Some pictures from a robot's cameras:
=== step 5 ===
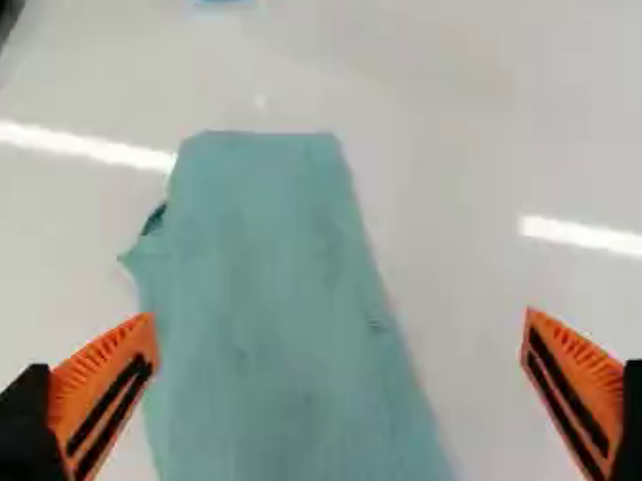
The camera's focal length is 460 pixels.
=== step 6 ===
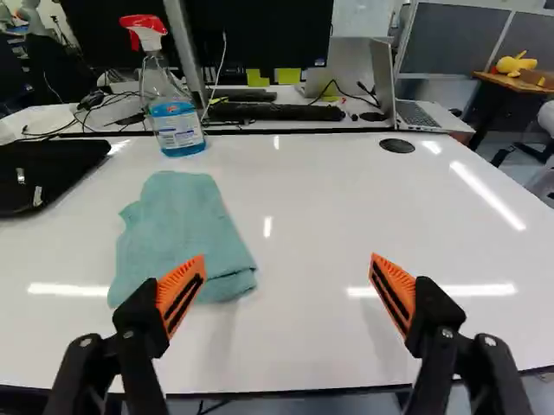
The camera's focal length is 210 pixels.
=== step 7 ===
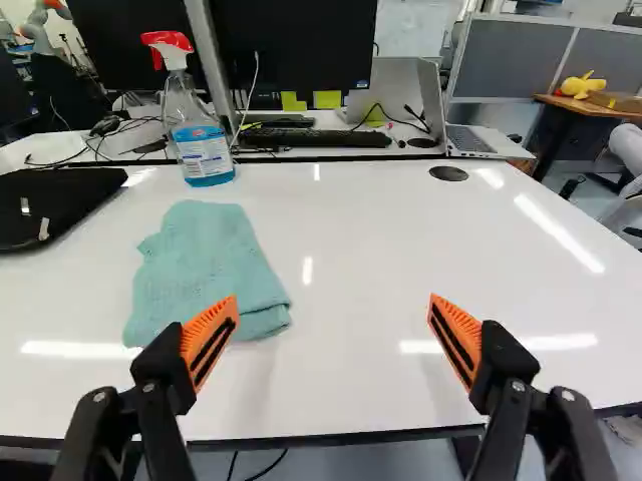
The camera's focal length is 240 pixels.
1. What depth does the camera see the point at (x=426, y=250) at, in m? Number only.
0.360
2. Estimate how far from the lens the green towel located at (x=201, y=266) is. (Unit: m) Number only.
0.302
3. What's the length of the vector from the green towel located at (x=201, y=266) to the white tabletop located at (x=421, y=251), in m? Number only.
0.306
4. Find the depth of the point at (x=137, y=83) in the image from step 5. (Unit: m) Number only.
0.358
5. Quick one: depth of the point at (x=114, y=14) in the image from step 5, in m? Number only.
0.380
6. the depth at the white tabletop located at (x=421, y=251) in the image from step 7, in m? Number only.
0.358
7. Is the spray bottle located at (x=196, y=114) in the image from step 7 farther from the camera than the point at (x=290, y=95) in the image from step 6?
No
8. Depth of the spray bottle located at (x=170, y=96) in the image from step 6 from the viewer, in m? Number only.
0.399
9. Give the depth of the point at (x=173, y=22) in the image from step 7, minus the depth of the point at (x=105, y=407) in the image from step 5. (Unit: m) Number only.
0.341
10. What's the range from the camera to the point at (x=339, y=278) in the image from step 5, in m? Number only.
0.287
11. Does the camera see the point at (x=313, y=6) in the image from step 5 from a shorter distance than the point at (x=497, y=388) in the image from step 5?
No
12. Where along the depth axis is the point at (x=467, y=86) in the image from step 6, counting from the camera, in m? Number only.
2.170
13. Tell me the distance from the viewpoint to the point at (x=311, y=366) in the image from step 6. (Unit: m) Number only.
0.182
